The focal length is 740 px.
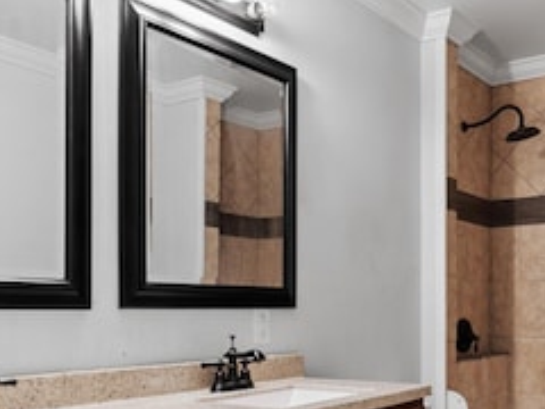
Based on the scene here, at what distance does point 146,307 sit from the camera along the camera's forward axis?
2058 millimetres

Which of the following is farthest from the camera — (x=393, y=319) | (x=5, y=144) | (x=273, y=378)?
(x=393, y=319)

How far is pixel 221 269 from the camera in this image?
2.29 m

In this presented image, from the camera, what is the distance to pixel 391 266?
9.88 feet

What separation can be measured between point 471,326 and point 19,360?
2.32 m

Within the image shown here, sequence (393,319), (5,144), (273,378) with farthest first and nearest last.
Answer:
(393,319)
(273,378)
(5,144)

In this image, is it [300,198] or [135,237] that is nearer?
[135,237]

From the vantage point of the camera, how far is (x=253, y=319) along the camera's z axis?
239 cm

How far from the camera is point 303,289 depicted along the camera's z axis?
258 cm

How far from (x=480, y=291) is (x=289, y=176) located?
1.60 metres

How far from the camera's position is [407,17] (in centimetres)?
321

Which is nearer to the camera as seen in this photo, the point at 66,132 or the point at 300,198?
the point at 66,132

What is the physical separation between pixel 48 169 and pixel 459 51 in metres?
2.22

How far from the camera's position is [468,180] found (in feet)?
11.9

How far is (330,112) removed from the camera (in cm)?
279

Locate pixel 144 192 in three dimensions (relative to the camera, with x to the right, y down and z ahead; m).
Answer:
(-0.33, -0.02, 2.09)

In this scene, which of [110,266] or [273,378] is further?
[273,378]

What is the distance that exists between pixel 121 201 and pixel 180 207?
0.20m

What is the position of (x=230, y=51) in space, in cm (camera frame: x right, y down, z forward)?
(-11, -46, 240)

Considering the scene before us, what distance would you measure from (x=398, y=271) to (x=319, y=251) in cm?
53

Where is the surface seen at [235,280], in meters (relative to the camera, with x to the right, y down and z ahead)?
(-0.11, 0.24, 2.33)

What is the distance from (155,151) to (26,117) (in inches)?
14.1

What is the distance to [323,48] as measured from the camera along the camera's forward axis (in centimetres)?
280
